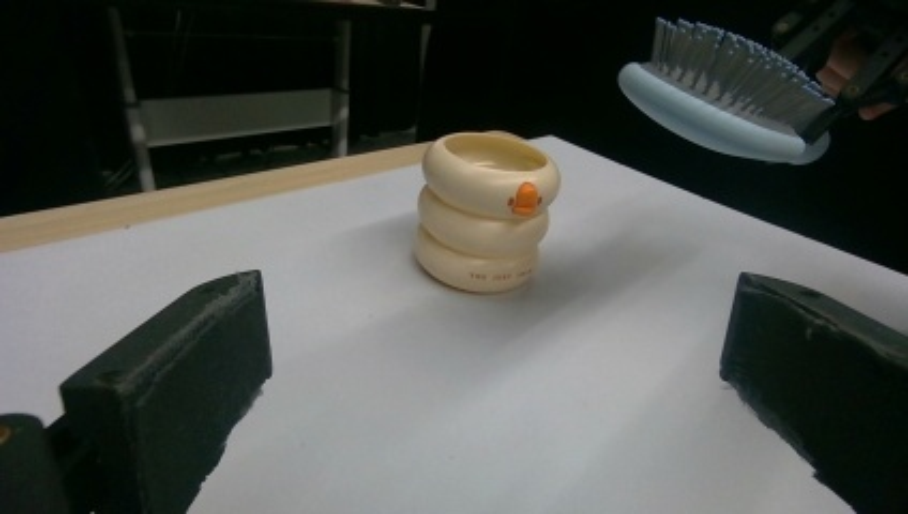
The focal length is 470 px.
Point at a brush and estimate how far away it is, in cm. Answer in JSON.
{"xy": [716, 88], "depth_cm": 20.1}
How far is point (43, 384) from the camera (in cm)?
23.4
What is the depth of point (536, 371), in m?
0.299
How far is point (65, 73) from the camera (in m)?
1.081
